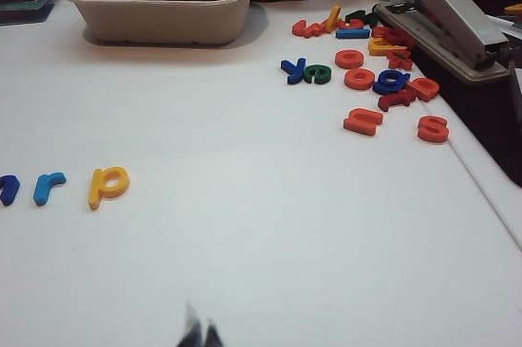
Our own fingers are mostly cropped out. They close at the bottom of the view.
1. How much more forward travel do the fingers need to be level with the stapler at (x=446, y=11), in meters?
0.310
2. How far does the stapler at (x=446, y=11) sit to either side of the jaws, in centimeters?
right: 16.9
